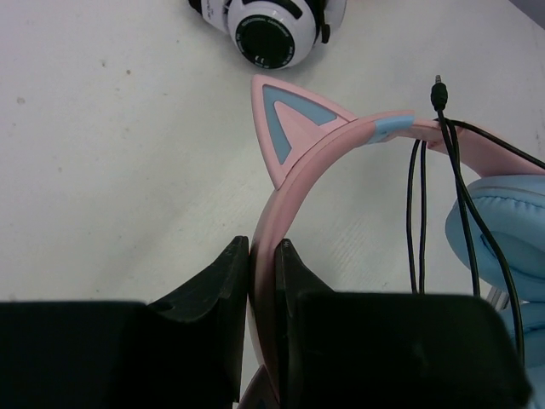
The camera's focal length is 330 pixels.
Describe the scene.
A black gripper is at the pink band of a cat-ear headset with light blue padded ear cups, with black cables hanging across it. Another headset, white and black, lies on a pale, slightly marked surface at the top of the view.
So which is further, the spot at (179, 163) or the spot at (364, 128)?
the spot at (179, 163)
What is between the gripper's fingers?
The pink headband
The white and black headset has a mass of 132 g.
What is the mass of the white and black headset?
132 g
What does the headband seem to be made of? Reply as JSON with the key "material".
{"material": "plastic"}
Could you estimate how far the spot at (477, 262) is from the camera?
18.6 centimetres
